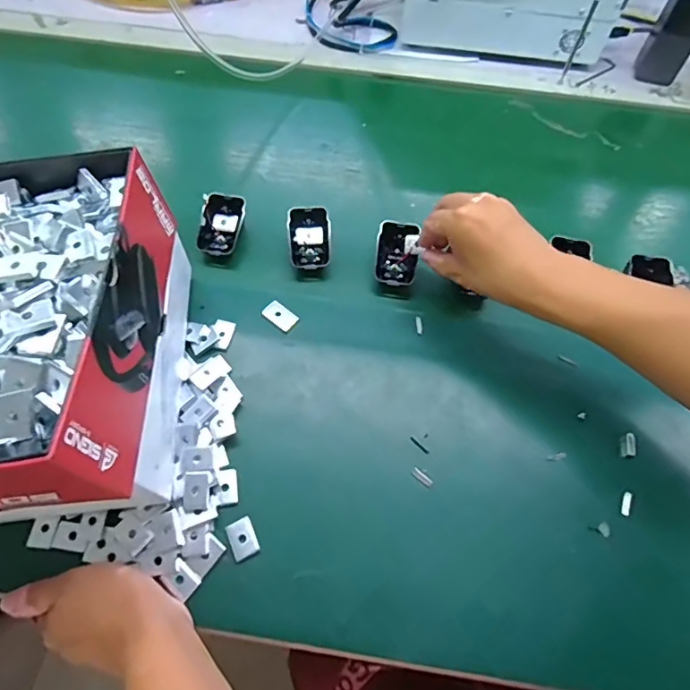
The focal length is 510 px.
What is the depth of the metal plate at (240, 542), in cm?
41.3
